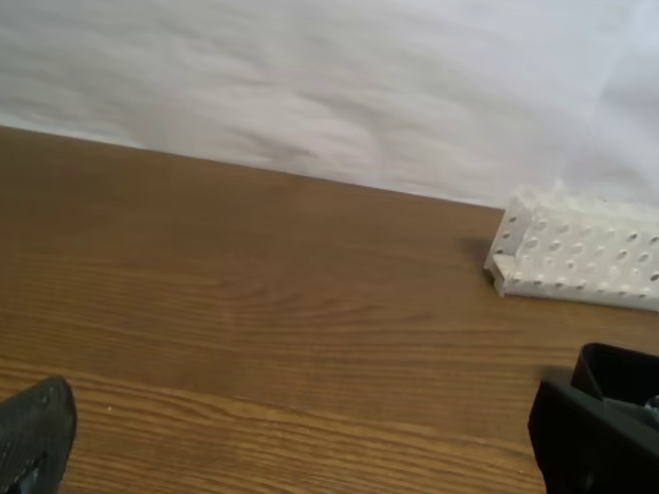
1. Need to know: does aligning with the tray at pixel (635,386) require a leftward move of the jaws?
No.
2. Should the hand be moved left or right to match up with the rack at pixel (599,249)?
Right.
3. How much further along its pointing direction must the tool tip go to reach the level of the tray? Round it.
Around 0.20 meters.
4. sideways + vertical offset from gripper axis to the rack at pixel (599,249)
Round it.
0.26 meters right; 0.14 meters down.
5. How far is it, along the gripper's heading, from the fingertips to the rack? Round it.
Around 0.34 meters.
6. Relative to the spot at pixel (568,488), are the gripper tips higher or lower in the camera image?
Higher.
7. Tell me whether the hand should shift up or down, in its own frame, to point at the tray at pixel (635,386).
Down.
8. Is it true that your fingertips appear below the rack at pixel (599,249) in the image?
Yes.
